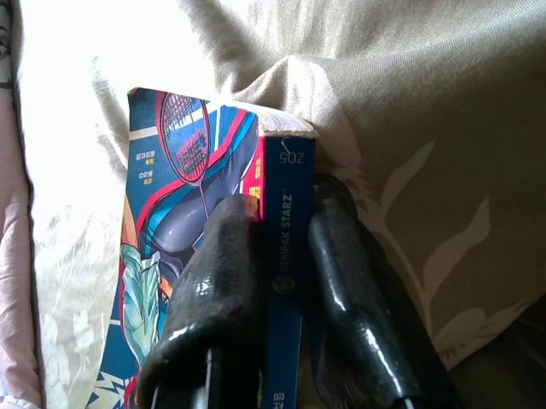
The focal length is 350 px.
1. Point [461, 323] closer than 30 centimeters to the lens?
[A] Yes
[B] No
A
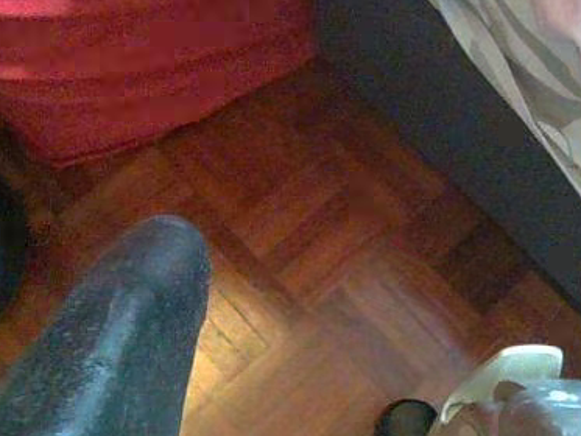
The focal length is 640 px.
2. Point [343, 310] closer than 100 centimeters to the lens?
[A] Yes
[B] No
A
